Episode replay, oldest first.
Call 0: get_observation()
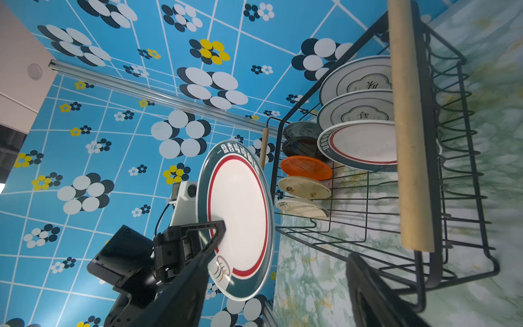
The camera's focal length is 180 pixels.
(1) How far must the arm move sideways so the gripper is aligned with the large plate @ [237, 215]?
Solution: 1.9 inches to the left, approximately.
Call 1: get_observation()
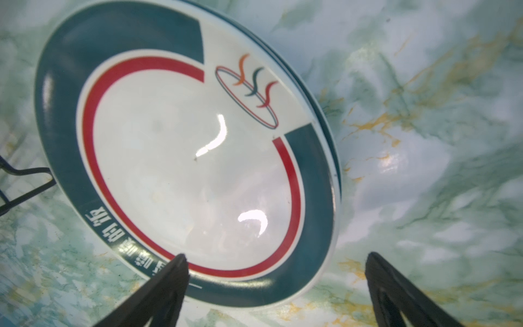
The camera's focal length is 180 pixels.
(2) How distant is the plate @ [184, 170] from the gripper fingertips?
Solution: I'd put it at 2.9 inches.
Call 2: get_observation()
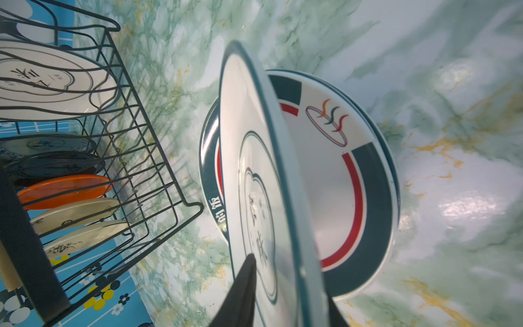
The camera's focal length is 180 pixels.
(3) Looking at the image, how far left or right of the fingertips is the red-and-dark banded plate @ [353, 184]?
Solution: 2.1 inches to the right or so.
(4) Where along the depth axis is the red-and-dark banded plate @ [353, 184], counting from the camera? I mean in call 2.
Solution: Depth: 4.8 inches.
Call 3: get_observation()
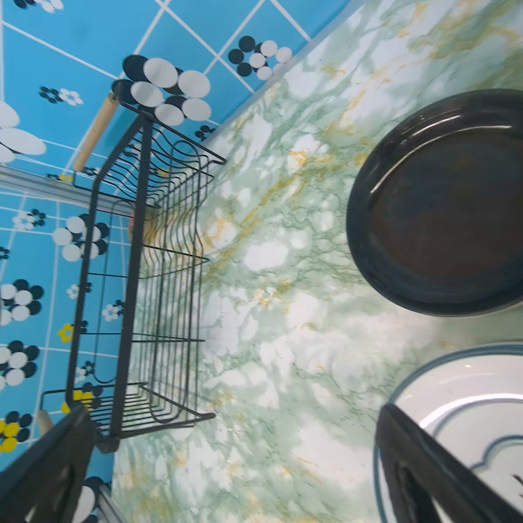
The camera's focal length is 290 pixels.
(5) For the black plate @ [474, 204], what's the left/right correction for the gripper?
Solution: I'd say 6.7 inches to the right.
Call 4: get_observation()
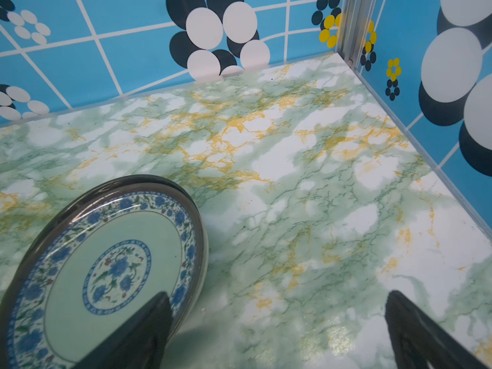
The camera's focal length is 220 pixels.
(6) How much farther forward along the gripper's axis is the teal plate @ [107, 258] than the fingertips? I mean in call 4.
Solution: Estimated 3.1 inches.
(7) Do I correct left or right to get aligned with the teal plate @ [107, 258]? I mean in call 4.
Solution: Left, that's it.
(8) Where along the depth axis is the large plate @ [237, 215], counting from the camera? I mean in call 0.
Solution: Maybe 9.8 inches.
